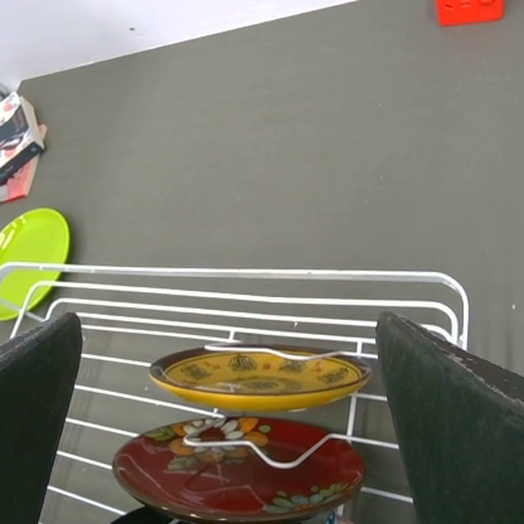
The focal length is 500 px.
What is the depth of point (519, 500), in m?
0.075
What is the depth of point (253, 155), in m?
0.537
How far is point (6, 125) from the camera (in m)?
0.737
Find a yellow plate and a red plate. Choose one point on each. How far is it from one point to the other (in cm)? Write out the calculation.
Yellow plate: at (242, 378), depth ≈ 33.0 cm
Red plate: at (222, 488), depth ≈ 27.1 cm
Offset across the image ≈ 4.7 cm
Depth offset = 33.0 - 27.1 = 5.9 cm
Distance = √(offset across the image² + depth offset²) = √(4.7² + 5.9²) = 7.5 cm
